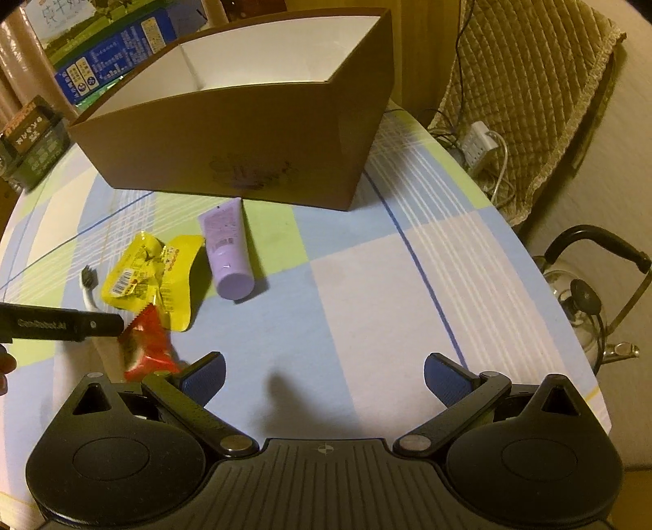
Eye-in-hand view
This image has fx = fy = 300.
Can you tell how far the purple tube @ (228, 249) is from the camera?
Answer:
0.219 metres.
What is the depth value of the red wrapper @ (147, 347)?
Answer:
0.189 metres.
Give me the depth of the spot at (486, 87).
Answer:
0.575 metres.
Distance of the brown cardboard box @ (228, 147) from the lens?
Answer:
0.220 metres.
